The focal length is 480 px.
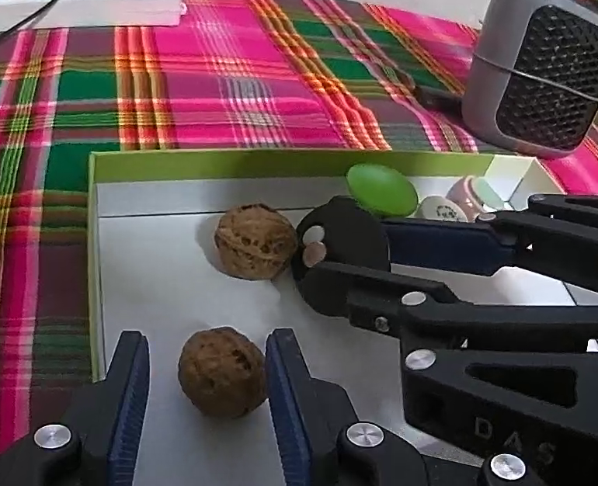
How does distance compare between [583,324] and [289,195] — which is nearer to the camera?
[583,324]

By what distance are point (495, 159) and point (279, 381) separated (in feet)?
0.65

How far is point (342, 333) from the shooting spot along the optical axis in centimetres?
18.4

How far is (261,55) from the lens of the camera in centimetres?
33.4

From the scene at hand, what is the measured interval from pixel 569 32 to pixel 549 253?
0.20m

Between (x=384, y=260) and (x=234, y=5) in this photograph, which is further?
(x=234, y=5)

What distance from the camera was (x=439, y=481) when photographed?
0.244ft

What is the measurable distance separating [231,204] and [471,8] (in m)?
0.58

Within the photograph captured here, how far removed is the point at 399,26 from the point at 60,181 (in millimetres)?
404

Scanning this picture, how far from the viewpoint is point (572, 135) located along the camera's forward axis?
312 millimetres

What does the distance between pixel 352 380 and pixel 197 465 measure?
6.4 centimetres

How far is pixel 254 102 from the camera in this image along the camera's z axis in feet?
0.93

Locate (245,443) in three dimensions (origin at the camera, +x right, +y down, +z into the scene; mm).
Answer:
(-15, 65, 144)

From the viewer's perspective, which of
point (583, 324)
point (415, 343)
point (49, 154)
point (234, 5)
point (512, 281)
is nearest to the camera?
point (583, 324)

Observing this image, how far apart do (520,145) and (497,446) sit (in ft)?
0.93

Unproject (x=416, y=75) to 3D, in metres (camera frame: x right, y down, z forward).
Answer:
(0.105, -0.139, 0.383)

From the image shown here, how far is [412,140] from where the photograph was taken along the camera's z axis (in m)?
0.30

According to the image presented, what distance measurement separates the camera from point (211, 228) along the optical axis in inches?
7.93

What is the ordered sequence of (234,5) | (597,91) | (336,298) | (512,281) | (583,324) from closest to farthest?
(583,324), (336,298), (512,281), (597,91), (234,5)

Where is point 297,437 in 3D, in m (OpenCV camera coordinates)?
(0.001, 0.035, 0.081)

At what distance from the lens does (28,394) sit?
0.433 feet

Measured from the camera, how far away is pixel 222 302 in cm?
17.9
